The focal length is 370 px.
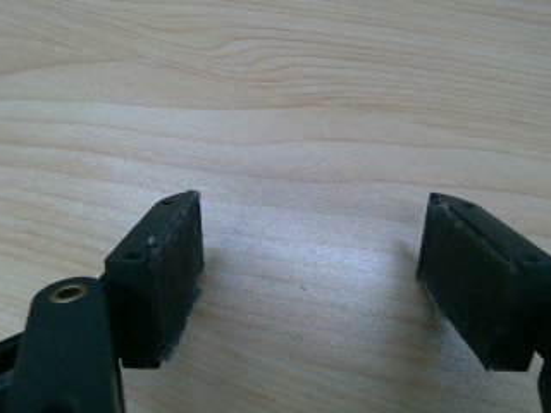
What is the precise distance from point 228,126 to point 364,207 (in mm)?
54

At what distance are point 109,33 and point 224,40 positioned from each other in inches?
1.89

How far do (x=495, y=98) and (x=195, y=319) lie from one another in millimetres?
127

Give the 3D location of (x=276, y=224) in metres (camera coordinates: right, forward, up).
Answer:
(0.000, 0.110, -0.005)

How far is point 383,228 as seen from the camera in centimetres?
10.9

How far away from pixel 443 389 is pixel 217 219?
0.074 meters

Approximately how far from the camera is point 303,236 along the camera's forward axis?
108mm

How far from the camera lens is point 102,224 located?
111 millimetres

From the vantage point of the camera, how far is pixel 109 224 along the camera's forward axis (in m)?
0.111

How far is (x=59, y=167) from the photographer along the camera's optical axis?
0.398 ft

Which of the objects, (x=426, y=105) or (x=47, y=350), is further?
(x=426, y=105)

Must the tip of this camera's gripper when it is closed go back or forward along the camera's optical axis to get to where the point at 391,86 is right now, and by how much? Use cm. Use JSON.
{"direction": "forward", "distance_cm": 2.5}

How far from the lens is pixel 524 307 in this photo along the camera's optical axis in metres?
0.063

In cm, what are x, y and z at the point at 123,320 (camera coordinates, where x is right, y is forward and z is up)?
(-2.7, 6.7, -2.0)

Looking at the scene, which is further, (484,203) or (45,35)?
(45,35)

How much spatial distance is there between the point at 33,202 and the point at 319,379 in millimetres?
99

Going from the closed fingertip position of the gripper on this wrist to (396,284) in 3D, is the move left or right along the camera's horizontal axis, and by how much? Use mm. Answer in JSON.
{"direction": "right", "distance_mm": 22}

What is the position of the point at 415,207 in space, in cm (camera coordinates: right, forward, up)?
(4.3, 11.3, 0.0)

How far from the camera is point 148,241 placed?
6.8 centimetres

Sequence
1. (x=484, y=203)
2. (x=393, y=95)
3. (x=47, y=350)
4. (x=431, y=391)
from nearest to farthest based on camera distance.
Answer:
(x=47, y=350) < (x=431, y=391) < (x=484, y=203) < (x=393, y=95)

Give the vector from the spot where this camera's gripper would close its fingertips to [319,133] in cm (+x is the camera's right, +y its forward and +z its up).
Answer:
(0.4, 1.5, 3.3)

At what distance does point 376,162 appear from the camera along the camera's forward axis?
0.396ft

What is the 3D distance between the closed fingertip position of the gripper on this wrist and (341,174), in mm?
22

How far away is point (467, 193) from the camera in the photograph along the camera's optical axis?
0.115m

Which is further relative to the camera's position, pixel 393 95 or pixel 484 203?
pixel 393 95

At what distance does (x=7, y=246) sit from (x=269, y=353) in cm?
8.1

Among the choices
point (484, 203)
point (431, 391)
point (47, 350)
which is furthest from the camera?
point (484, 203)
